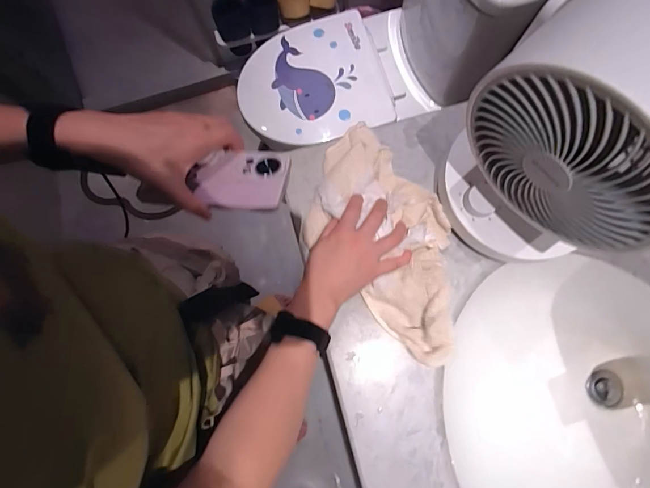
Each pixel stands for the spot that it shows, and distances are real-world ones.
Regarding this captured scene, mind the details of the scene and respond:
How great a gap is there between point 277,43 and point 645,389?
107.9 cm

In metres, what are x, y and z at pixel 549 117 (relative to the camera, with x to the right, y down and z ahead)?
(0.172, -0.097, 0.282)

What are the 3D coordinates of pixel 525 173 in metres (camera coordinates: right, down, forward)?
(0.181, -0.064, 0.332)

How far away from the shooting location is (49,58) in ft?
4.058

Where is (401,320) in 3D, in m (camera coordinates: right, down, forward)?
(0.098, 0.098, 0.474)

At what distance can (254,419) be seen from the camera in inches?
13.50

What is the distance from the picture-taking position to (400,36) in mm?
1044

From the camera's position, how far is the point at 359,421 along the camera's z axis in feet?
1.514

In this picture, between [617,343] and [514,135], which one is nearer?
[514,135]

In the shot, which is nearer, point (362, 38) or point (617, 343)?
point (617, 343)

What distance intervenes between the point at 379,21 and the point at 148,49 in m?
1.070

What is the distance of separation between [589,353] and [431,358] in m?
0.332

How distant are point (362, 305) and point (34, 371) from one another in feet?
1.186

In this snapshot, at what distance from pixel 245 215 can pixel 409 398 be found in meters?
1.036

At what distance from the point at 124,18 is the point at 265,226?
3.556 ft

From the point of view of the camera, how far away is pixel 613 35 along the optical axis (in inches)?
10.73

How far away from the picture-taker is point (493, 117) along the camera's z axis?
1.086 feet

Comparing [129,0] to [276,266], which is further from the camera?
[129,0]

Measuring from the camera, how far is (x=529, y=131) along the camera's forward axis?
0.305 meters

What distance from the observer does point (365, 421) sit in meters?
0.462

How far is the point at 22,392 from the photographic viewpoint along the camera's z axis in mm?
183

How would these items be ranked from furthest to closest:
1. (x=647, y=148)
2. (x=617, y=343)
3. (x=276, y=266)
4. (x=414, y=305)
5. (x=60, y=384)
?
(x=276, y=266) > (x=617, y=343) > (x=414, y=305) > (x=647, y=148) > (x=60, y=384)

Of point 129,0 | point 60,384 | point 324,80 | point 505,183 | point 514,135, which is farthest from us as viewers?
point 129,0
